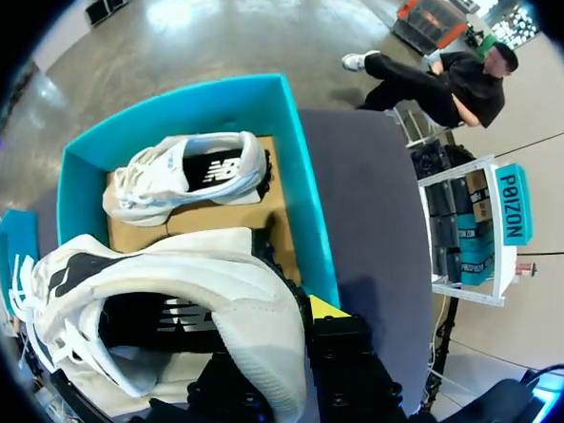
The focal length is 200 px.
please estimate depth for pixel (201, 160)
28.0 centimeters

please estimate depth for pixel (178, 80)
115.8 centimeters

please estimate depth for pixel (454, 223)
89.7 centimeters

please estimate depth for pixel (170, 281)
6.9 centimeters

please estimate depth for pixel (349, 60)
85.9 centimeters

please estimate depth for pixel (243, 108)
25.9 centimeters

